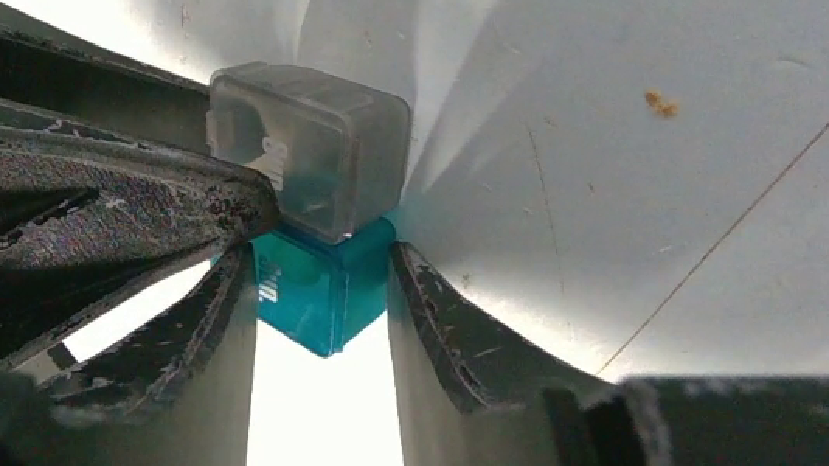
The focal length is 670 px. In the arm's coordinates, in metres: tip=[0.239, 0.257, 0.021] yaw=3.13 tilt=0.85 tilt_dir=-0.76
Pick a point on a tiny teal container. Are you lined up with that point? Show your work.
Tiny teal container: pixel (320, 278)
Spot straight below the gripper: (326, 253)
Gap right in the image ≈ 0.008 m
Gap up in the image ≈ 0.000 m
Image right, in the arm's axes = (cos(yaw), sin(yaw)) = (cos(3.13), sin(3.13)) = (-1.000, 0.012)
Image up, in the arm's axes = (-sin(yaw), cos(yaw)) = (-0.012, -1.000)
Move = gap right × image right + gap up × image up = 0.008 × (-1.000, 0.012) + 0.000 × (-0.012, -1.000) = (-0.008, 0.000) m
Target = tip + move = (0.239, 0.257) + (-0.008, 0.000) = (0.231, 0.257) m
Length of the move = √((-0.008)² + 0.000²) = 0.008 m
Lined up (within 0.02 m)? 0.008 < 0.02, so yes
